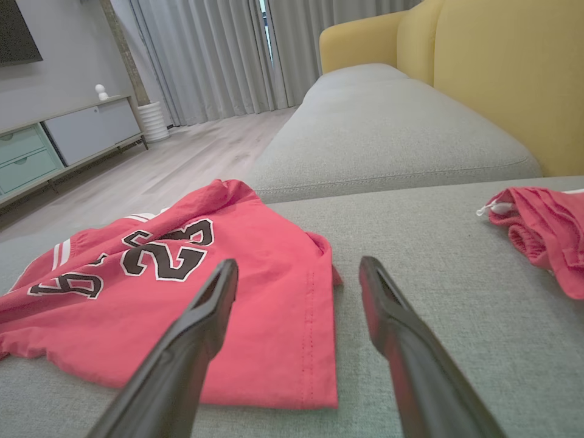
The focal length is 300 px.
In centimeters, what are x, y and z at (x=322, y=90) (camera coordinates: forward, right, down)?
(151.6, 15.0, -62.6)

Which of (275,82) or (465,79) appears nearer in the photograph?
(465,79)

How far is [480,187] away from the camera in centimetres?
37.3

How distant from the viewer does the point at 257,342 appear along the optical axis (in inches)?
7.51

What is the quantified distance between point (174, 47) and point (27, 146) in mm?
2150

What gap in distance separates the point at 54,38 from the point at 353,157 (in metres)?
3.034

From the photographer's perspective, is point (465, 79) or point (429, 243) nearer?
point (429, 243)

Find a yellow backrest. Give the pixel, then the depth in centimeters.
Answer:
(549, 79), 50.5 centimeters

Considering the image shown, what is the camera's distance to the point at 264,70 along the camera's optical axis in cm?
336.9

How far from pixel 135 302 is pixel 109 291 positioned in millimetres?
43

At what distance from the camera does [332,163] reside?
22.44 inches

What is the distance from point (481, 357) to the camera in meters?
0.168

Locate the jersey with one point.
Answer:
(261, 325)

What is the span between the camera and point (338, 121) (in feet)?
2.554

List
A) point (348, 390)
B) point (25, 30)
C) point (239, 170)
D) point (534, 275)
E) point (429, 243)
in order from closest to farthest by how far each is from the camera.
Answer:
point (348, 390) → point (534, 275) → point (429, 243) → point (239, 170) → point (25, 30)

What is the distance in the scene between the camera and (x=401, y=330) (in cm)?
8.0

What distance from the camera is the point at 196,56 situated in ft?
11.237

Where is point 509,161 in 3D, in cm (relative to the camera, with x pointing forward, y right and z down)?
(49.5, 36.0, -9.5)

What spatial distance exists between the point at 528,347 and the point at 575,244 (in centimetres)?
7.3
